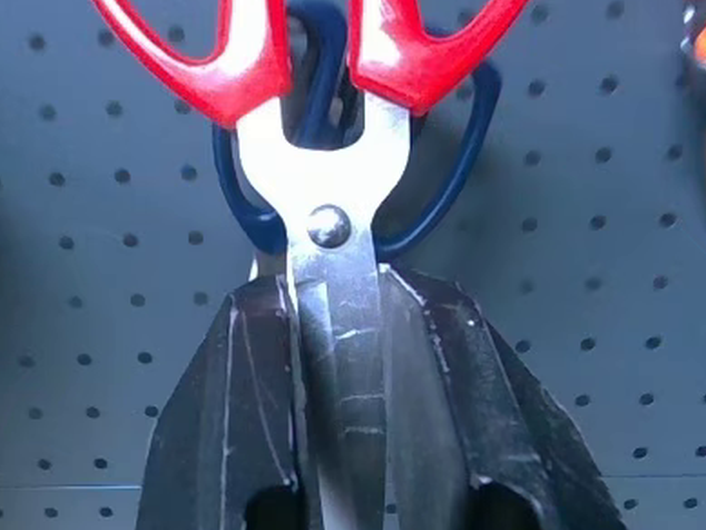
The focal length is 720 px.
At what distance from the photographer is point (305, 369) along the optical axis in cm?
9.8

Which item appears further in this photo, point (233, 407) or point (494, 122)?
point (494, 122)

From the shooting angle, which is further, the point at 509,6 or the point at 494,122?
the point at 494,122

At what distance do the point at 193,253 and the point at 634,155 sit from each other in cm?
15.6

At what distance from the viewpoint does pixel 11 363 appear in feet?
0.884

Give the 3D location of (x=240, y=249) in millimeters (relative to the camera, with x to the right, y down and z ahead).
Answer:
(-41, -6, 256)

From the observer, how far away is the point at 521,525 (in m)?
0.066

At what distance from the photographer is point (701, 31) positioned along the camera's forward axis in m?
0.236

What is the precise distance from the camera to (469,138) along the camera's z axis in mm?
211

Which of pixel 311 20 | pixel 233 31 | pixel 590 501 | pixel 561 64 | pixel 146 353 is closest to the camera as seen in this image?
pixel 590 501

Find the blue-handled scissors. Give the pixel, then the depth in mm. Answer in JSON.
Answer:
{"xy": [467, 149], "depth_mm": 211}

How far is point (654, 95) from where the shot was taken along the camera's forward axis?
0.244m

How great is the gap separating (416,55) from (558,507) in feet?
0.198

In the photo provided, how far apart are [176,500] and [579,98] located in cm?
21.4

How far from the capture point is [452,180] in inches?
8.43

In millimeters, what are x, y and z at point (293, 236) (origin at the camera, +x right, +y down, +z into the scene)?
(-9, -4, 100)

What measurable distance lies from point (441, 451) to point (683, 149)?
0.214 m

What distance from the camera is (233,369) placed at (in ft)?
0.244
